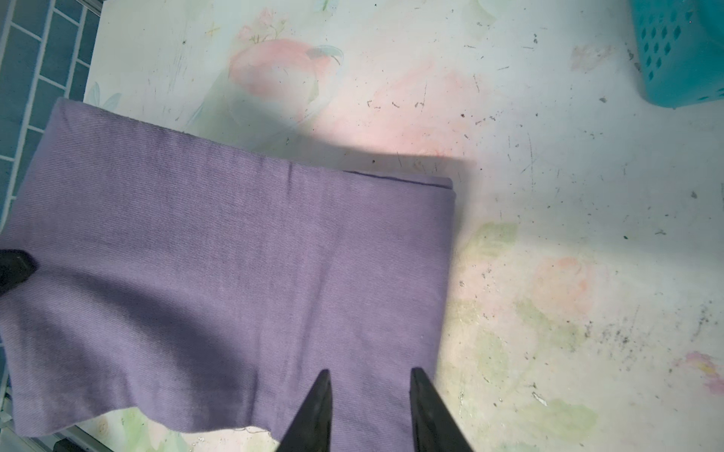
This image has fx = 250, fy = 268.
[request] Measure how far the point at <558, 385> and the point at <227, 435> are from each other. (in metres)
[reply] approx. 0.344m
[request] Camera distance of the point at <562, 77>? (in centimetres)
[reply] approx. 22.2cm
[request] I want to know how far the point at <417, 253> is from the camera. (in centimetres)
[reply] approx. 21.8cm
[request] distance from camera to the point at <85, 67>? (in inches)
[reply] approx. 20.0in
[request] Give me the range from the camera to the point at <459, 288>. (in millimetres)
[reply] approx. 231mm
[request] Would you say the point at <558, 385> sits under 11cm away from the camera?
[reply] no
